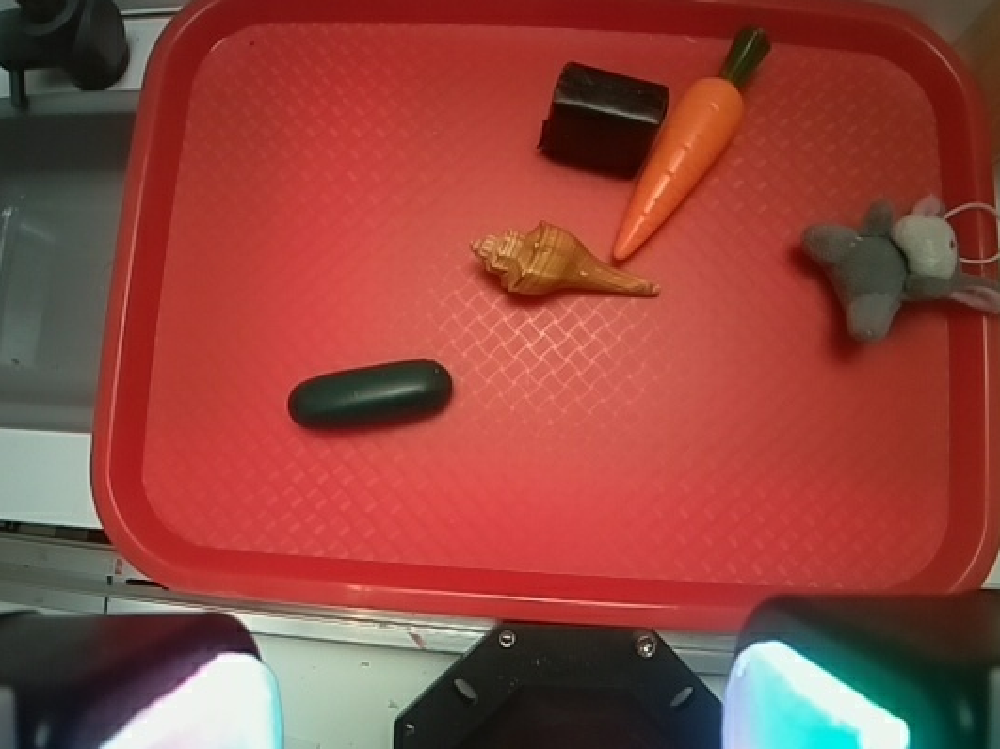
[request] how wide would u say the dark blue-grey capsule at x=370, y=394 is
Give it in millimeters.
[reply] 27 millimeters
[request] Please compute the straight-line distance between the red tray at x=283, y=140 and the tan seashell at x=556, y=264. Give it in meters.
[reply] 0.154 meters
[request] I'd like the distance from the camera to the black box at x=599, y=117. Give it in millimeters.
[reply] 265 millimeters
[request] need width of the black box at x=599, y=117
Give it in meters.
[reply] 0.047 meters
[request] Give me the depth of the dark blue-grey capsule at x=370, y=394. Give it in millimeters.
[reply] 281 millimeters
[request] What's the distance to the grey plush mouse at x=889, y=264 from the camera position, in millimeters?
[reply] 267 millimeters
